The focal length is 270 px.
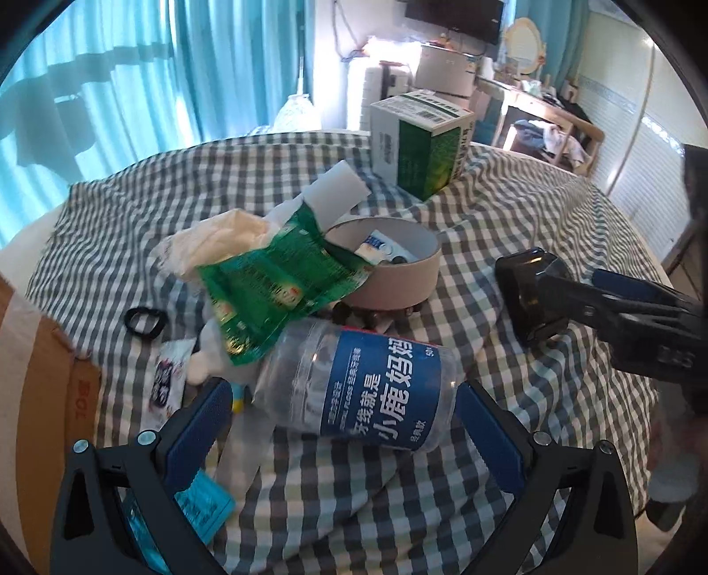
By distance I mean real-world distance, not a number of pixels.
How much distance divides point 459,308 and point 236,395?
6.53 inches

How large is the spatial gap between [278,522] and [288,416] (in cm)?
7.1

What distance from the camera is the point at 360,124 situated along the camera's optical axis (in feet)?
4.386

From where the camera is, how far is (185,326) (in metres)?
0.174

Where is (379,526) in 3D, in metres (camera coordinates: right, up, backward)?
(0.021, -0.127, -0.116)

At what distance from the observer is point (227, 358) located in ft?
0.446

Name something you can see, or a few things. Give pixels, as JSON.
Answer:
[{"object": "clear bottle", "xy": [358, 384]}]

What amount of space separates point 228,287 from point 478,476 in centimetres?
18.5

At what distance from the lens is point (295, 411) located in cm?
11.7

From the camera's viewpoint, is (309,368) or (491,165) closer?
(309,368)

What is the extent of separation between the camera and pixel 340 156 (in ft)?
0.933

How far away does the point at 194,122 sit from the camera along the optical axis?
4.607 ft

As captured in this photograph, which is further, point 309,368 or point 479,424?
point 309,368

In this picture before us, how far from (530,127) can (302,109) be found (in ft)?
4.334

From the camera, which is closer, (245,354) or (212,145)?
(245,354)

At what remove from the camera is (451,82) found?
3.617ft

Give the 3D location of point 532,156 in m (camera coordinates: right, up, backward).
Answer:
(1.136, 0.884, -1.167)

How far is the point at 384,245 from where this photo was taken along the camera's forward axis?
0.641 feet
